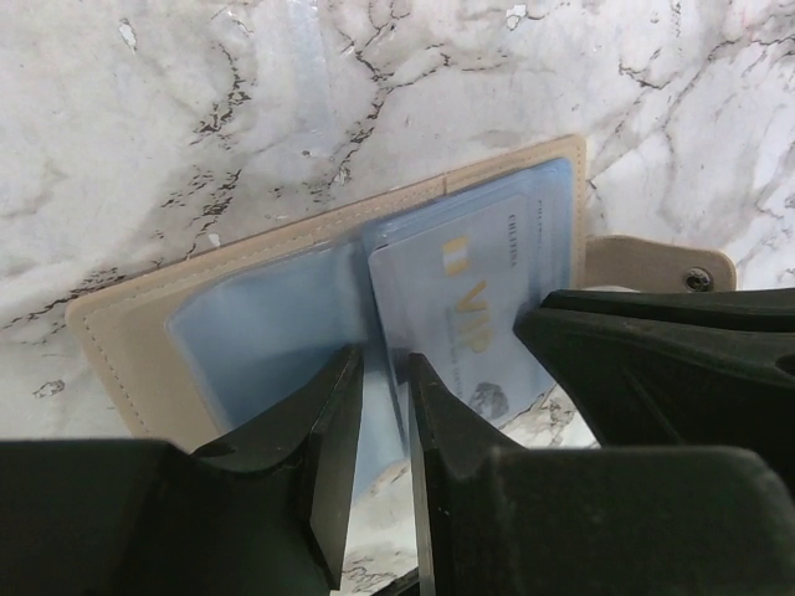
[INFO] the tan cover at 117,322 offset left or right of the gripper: left 6 cm
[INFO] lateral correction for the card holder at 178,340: left 5 cm
